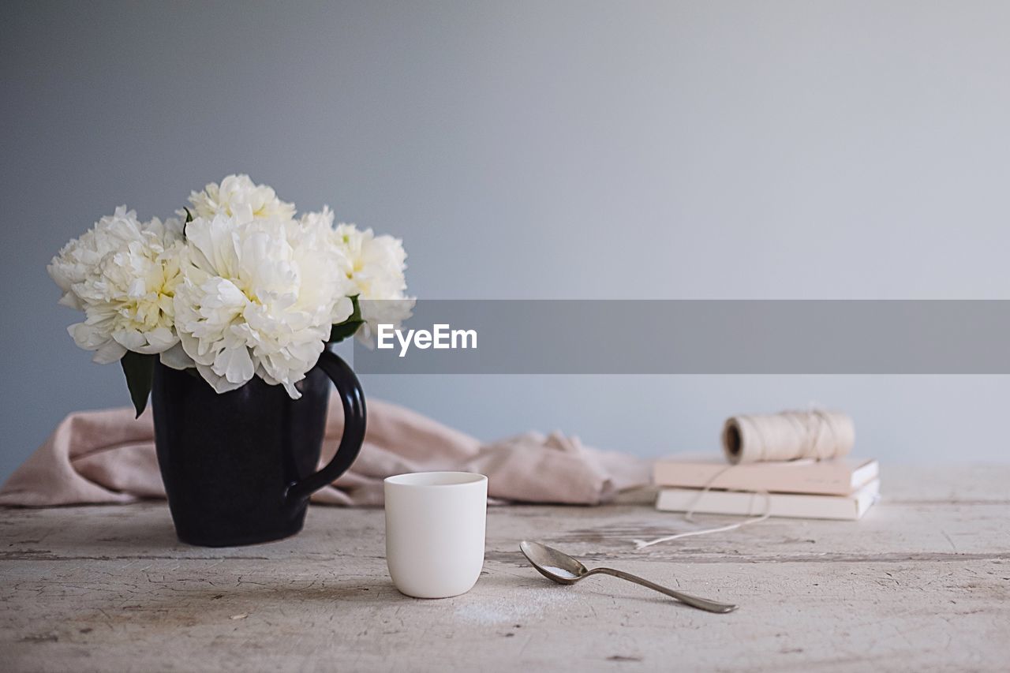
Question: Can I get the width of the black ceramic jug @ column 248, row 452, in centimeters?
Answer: 16.9 centimeters

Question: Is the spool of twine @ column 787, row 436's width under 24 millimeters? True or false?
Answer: false

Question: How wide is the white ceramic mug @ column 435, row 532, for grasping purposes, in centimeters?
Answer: 6.6 centimeters

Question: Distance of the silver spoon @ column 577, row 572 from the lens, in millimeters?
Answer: 975 millimeters

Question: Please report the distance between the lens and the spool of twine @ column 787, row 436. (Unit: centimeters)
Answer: 124.3 centimeters

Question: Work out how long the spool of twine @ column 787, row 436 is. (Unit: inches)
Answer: 4.9 inches

